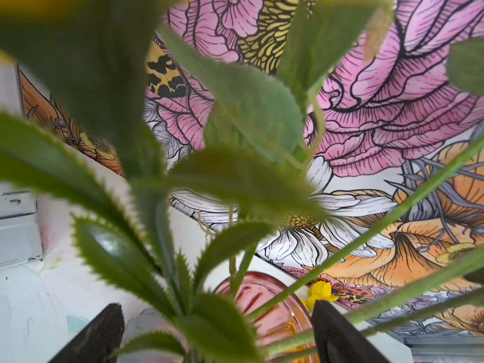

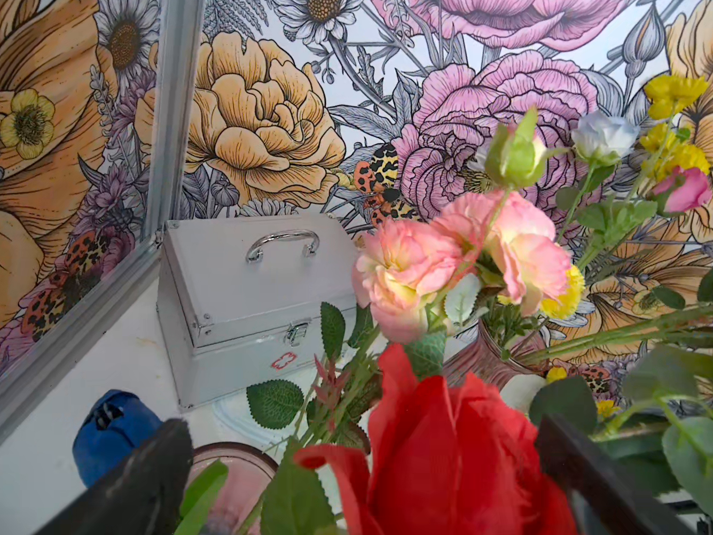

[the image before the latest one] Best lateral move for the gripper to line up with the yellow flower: right.
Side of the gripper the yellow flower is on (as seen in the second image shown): left
